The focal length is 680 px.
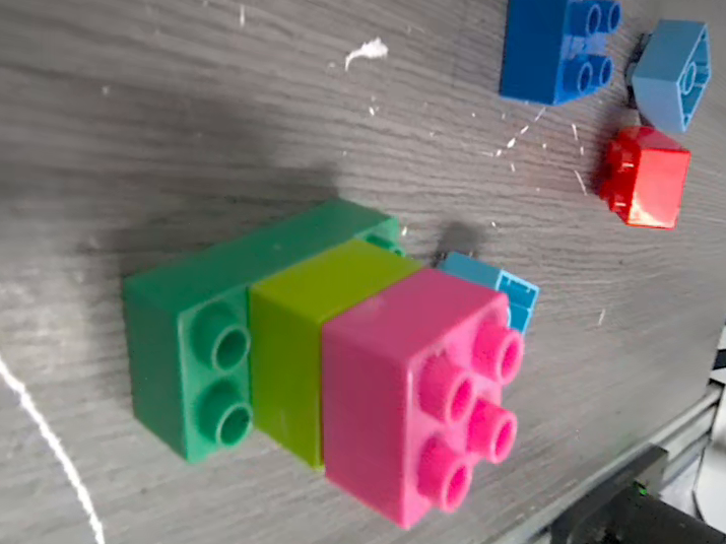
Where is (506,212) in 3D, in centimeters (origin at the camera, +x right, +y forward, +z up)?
(5.1, 25.0, 2.1)

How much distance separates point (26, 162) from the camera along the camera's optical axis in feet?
0.351

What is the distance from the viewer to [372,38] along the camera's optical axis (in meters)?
0.164

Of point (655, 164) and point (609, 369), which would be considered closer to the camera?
point (655, 164)

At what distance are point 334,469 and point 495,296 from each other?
42 mm

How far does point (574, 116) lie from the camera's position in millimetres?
271

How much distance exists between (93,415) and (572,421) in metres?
0.300

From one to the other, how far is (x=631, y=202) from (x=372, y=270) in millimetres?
189

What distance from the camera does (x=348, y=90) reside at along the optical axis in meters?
0.163

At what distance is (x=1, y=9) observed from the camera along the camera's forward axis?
0.317 ft

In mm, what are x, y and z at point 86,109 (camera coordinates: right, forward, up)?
(-48, 112, 27)

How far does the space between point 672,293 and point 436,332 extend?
40.9 centimetres

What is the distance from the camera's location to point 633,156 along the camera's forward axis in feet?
0.951

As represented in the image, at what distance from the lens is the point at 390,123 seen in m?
0.181

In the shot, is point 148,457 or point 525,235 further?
point 525,235

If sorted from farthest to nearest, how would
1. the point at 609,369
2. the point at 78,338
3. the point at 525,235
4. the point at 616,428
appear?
1. the point at 616,428
2. the point at 609,369
3. the point at 525,235
4. the point at 78,338

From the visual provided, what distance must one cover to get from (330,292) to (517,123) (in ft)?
0.436

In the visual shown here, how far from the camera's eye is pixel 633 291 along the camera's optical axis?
1.313 ft

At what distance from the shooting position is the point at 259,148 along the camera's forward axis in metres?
0.147

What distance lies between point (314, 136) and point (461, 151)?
0.068 meters

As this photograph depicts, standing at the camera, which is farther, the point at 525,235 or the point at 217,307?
the point at 525,235

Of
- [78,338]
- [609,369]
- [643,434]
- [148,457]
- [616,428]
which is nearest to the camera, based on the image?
[78,338]

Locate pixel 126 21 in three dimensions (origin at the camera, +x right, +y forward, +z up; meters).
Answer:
(-0.041, 0.113, 0.041)
